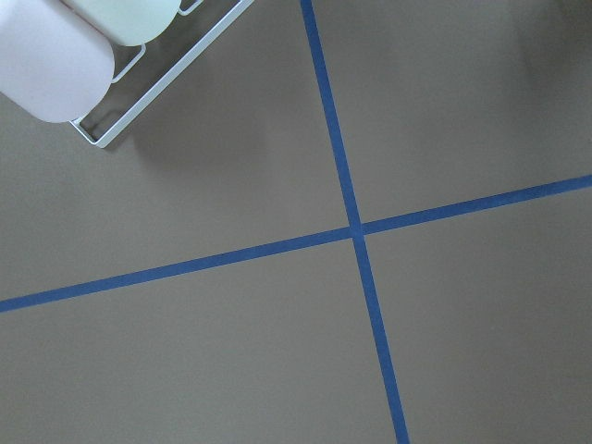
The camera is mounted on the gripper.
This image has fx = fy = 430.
Now find how far point 415,380 is from point 127,142. (Unit: centimeters) Tell me briefly. Answer: approx 32.2 cm
Now find how far point 196,138 is from point 111,373. (Unit: centimeters) Tell me briefly. Answer: approx 21.8 cm
Now find how far point 590,42 is from point 268,360. (Unit: centimeters) Tell me briefly. Answer: approx 38.3 cm
how far away is point 415,380 from the camera in this shot
(Unit: centimeters) Answer in a sentence. Answer: I'd estimate 35.7 cm.
